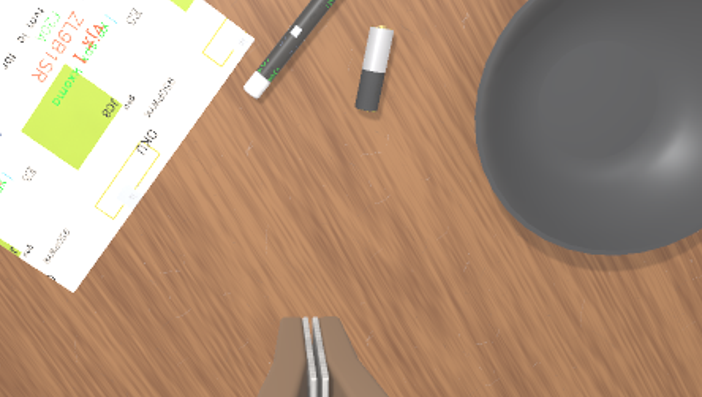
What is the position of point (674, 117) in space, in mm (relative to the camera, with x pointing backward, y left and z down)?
(-443, -198, -51)

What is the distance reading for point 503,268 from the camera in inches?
18.34

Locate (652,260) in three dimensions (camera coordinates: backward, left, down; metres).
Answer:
(-0.474, -0.198, 0.041)

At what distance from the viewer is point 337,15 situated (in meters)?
0.410

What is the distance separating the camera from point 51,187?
421 mm

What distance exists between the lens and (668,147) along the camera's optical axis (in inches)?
17.51

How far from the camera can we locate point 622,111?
0.440 meters

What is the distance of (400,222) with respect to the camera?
450 mm

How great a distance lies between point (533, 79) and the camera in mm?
429

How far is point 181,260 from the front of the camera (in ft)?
1.452
